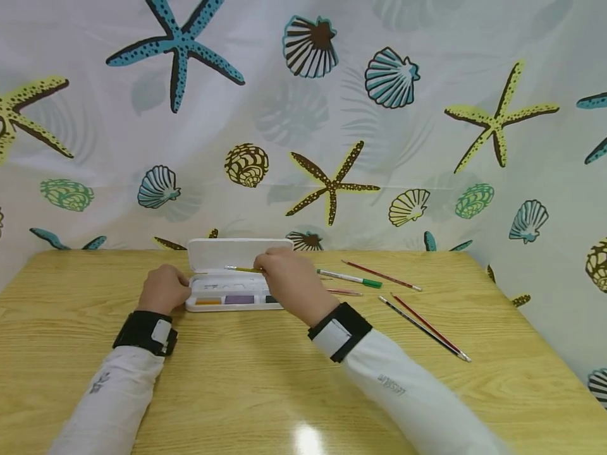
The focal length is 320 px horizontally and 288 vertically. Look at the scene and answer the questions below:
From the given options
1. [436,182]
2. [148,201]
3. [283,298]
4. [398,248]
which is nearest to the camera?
[283,298]

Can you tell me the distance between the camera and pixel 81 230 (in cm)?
64.4

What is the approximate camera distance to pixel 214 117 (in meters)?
0.529

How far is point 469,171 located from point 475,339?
0.364m

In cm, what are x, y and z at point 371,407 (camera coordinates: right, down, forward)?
(9.8, 28.7, 45.9)

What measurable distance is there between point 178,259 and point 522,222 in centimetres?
71.9

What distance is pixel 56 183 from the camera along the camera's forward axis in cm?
55.3

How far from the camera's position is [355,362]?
38.3 cm

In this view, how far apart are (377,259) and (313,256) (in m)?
0.151

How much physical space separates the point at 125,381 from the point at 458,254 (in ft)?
2.441

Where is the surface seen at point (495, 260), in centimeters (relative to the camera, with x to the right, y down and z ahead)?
(42.5, 8.2, 71.1)

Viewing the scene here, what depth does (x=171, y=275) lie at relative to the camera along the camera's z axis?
1.669ft

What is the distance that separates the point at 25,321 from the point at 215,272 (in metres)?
0.318

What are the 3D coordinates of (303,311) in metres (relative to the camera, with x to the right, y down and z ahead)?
(0.000, 0.122, 0.414)

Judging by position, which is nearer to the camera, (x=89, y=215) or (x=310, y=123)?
(x=310, y=123)

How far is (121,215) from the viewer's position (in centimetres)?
63.4

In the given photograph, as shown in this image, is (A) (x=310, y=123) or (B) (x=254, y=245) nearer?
(A) (x=310, y=123)

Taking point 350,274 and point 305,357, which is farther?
point 350,274

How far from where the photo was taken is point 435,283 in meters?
0.702

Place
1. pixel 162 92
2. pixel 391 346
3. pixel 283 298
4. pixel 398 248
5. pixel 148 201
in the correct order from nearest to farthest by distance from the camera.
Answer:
pixel 391 346 < pixel 283 298 < pixel 162 92 < pixel 148 201 < pixel 398 248

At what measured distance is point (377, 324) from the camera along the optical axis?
23.14 inches

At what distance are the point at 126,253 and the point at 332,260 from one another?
452 mm

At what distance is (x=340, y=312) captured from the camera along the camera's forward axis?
1.342ft
